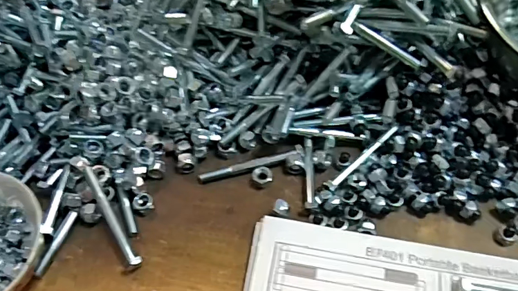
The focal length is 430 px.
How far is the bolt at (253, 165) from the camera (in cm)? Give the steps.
Opposite edges: (198, 180), (301, 153)
Physical size ≈ 10.6 cm
Size in pixels = √((301 − 198)² + (180 − 153)²) = 106 px
Distance from the camera = focal length × physical size / size in pixels = 430 × 10.6 / 106 = 43.0 cm
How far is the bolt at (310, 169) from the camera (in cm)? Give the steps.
Opposite edges: (308, 138), (310, 210)
Physical size ≈ 7.1 cm
Size in pixels = √((310 − 308)² + (210 − 138)²) = 72 px
Distance from the camera = focal length × physical size / size in pixels = 430 × 7.1 / 72 = 42.4 cm
